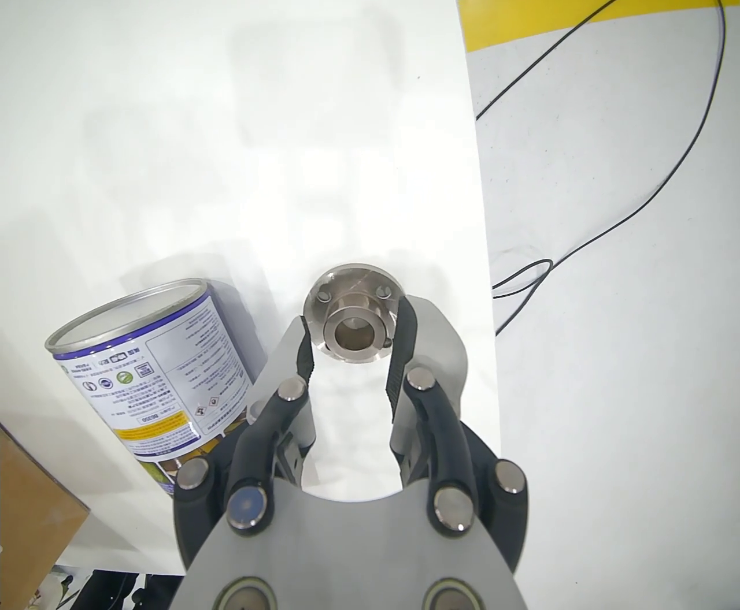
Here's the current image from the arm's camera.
As for the surface at (575, 593) and the surface at (593, 453), the farther away is the surface at (575, 593).
Along the camera's viewing axis, the surface at (157, 430) is 10.9 cm out.
Relative to the camera, the surface at (474, 526) sits at a depth of 5.7 cm.
The distance from the camera to the surface at (264, 37) is 9.9 cm.
A string stretched from the surface at (440, 80) to the surface at (474, 526) would measure 14.3 cm.
The depth at the surface at (116, 114) is 10.9 cm.
The surface at (440, 80) appears at a camera distance of 10.5 cm.
The estimated distance from the surface at (575, 593) to the surface at (593, 453) is 108.4 cm.
